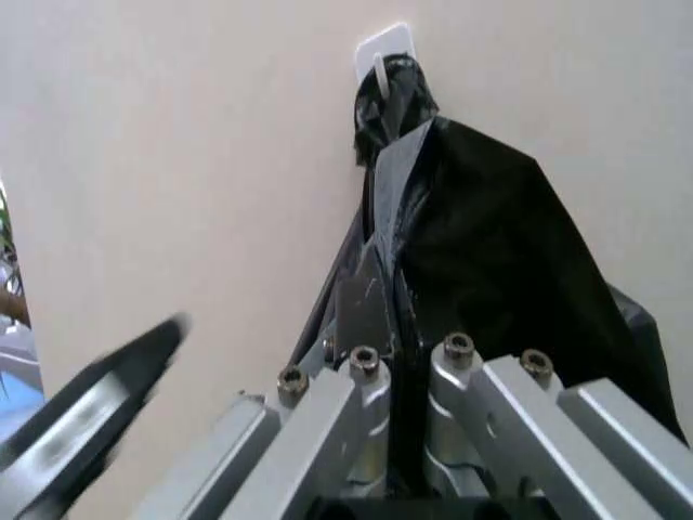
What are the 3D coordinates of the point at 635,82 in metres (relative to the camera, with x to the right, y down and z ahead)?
(0.210, -0.096, 0.250)

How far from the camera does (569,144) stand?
259 millimetres

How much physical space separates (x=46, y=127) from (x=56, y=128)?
20mm

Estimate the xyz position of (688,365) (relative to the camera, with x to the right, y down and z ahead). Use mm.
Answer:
(231, 52, 233)

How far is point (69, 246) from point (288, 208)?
0.30 metres

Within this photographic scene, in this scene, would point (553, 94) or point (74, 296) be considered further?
point (74, 296)

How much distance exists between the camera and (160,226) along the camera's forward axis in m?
0.37

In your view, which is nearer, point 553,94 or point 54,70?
point 553,94

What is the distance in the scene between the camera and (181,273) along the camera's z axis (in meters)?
0.36

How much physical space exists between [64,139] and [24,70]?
0.10 meters

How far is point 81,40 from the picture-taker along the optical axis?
401 mm

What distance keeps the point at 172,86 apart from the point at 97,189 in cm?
13.4

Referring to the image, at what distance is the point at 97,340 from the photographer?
0.41 m

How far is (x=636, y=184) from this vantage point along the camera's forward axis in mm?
256

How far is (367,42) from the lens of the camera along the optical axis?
0.959 feet

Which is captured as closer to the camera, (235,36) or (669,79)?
(669,79)

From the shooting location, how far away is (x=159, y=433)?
1.263 feet

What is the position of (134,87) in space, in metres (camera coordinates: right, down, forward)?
(-0.226, -0.141, 0.378)

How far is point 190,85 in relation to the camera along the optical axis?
35.5cm

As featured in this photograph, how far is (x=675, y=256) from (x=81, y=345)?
59.1 centimetres

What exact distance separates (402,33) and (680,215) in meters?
0.23
